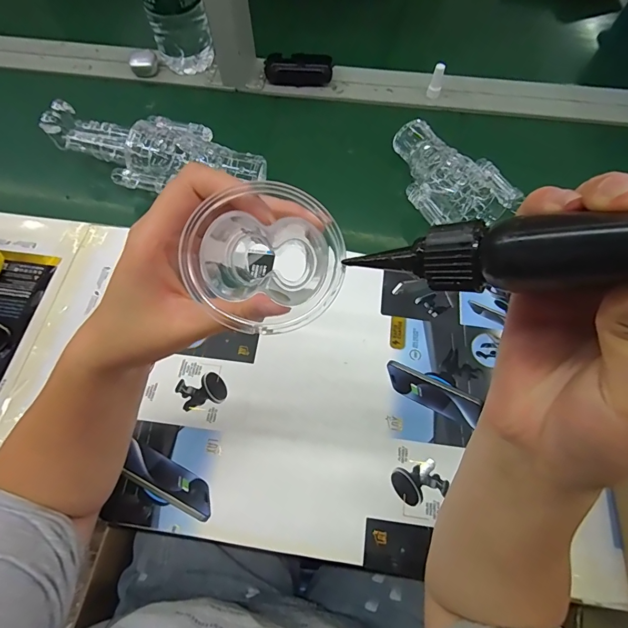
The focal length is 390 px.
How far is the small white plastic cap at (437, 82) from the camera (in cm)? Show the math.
Endpoints: (443, 62), (431, 99)
Physical span ≈ 6.2 cm
Apparent span = √((443 - 431)² + (99 - 62)²) = 39 px
Distance = focal length × physical span / apparent span = 390 × 6.2 / 39 = 62.0 cm
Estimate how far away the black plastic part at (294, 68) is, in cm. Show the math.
Endpoints: (263, 69), (332, 70)
Physical span ≈ 11.5 cm
Apparent span = √((332 - 263)² + (70 - 69)²) = 69 px
Distance = focal length × physical span / apparent span = 390 × 11.5 / 69 = 65.0 cm
